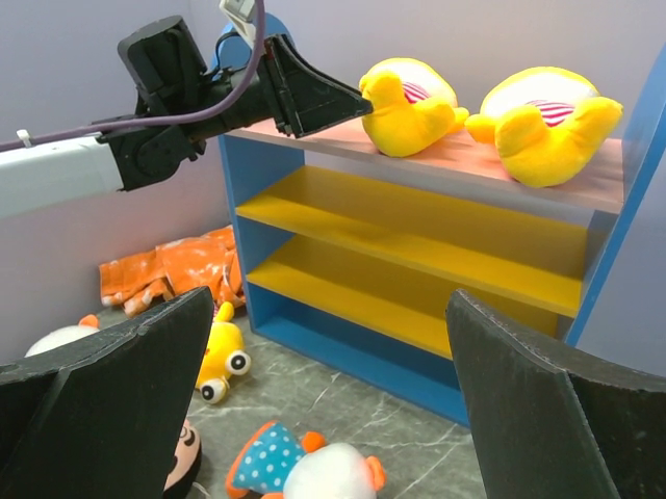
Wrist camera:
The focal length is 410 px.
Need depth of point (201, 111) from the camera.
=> 15.7 inches
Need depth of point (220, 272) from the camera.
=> 32.4 inches
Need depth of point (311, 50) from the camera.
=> 30.3 inches
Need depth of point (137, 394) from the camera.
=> 3.8 inches
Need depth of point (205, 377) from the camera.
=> 25.6 inches
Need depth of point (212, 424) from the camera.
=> 24.8 inches
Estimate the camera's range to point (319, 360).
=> 28.7 inches
